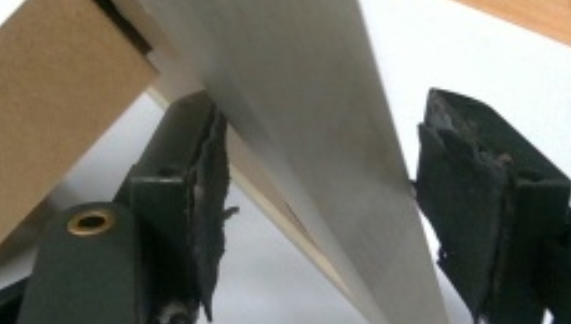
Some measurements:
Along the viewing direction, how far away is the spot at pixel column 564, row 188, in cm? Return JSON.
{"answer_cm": 7.1}
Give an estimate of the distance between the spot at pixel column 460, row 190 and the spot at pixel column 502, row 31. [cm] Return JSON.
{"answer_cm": 30.2}
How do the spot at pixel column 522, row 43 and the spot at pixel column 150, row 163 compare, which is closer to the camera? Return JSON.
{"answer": "spot at pixel column 150, row 163"}
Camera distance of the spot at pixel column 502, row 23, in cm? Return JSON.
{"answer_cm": 35.8}
